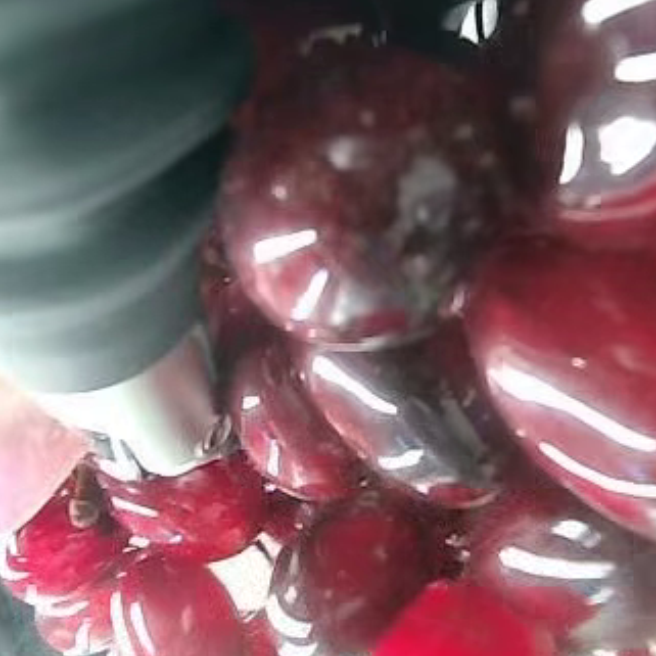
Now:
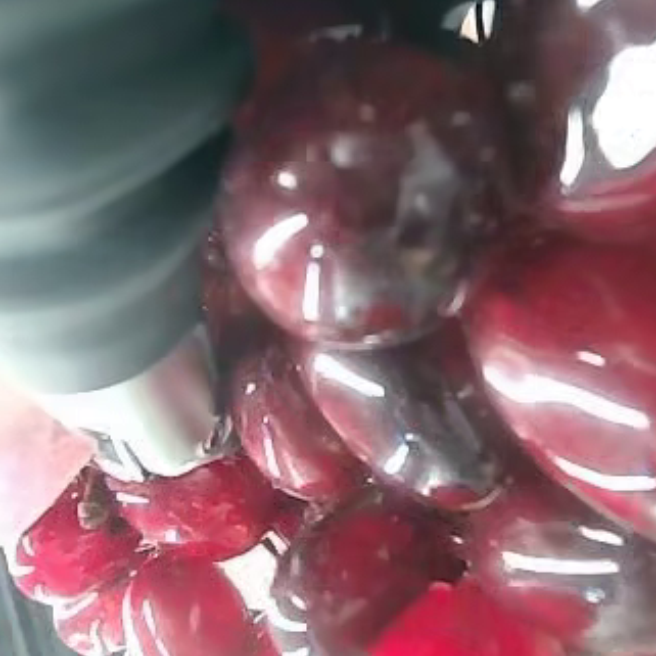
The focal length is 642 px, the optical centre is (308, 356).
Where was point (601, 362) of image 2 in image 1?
moved
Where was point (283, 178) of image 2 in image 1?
moved
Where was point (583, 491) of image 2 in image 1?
on the gripper
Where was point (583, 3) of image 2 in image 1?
moved
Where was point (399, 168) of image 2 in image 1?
moved
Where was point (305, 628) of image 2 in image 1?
moved
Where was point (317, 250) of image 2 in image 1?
moved
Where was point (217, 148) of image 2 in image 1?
on the gripper
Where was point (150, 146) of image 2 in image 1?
on the gripper
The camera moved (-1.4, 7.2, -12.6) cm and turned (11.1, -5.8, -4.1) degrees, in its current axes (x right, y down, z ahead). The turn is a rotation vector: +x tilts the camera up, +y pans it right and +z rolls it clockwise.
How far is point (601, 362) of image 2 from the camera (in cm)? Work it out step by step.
Same point in image 1: it moved, so can't triangulate
Estimated depth: about 5.7 cm
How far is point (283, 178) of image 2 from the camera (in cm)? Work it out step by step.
Same point in image 1: it moved, so can't triangulate
Estimated depth: about 6.2 cm
